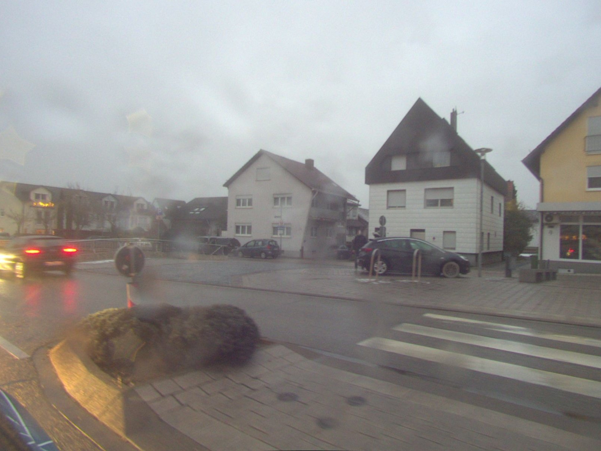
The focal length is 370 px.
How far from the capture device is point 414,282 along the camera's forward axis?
11.7 m

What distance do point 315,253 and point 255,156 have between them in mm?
11060

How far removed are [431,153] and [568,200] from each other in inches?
383

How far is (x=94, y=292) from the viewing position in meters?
10.3

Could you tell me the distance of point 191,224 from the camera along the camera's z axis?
5949cm

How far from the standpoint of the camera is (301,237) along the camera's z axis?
112 ft

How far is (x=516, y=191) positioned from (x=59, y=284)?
51718mm

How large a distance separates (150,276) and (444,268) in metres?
11.3

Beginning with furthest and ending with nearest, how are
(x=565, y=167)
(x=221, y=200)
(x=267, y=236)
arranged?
(x=221, y=200), (x=267, y=236), (x=565, y=167)

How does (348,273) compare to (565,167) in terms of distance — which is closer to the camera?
(348,273)

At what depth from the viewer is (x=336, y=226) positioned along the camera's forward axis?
40.7 meters

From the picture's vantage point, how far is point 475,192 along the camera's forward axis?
26516 mm

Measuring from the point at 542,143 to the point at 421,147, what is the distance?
27.4 feet

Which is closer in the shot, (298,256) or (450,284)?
(450,284)

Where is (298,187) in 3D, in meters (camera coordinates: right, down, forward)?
(-0.13, -3.41, 34.72)

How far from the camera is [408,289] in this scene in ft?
33.6

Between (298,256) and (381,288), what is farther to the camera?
(298,256)

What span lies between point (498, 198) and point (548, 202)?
11.6 m

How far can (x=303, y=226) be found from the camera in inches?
1349

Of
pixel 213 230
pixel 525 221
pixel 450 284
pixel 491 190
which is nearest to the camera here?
pixel 450 284

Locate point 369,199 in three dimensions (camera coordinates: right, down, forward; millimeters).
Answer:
(5809, -2123, 31509)

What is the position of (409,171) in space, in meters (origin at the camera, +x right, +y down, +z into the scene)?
(8.57, -4.17, 29.27)

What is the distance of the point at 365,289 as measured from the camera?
33.6 ft
